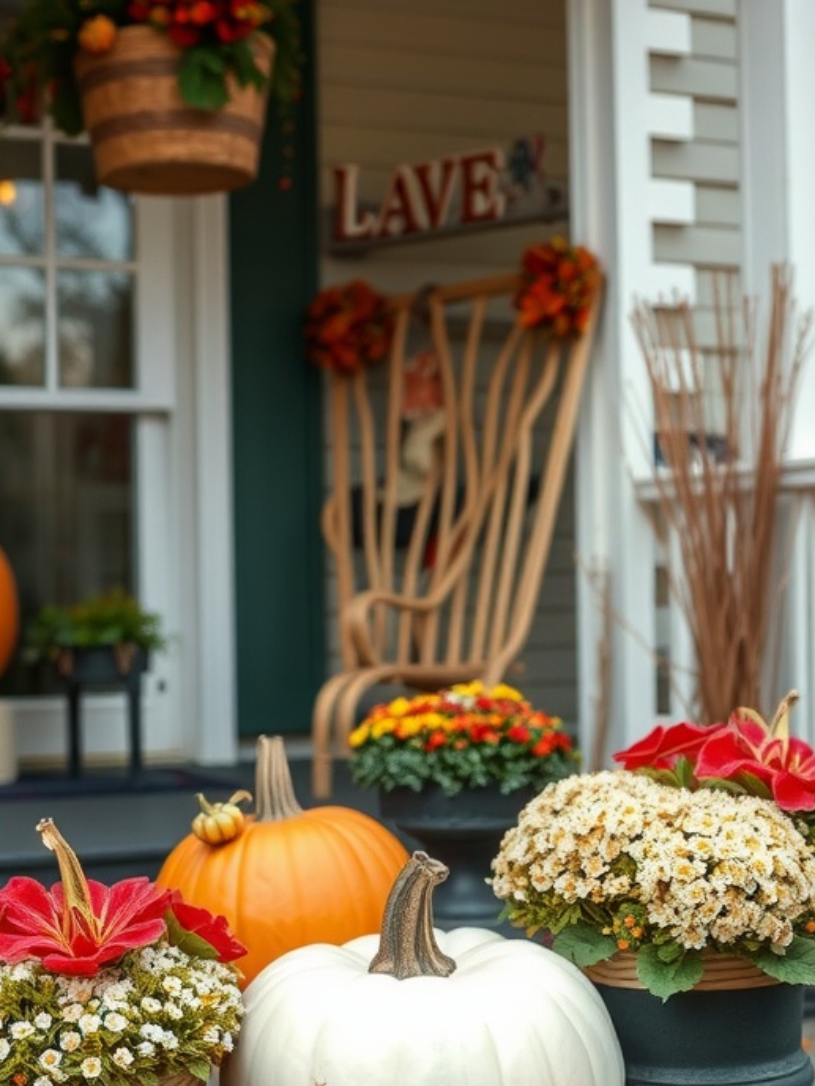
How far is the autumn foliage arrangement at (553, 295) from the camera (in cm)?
408.2
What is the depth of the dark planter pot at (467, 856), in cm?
299.0
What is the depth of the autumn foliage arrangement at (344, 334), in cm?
482.8
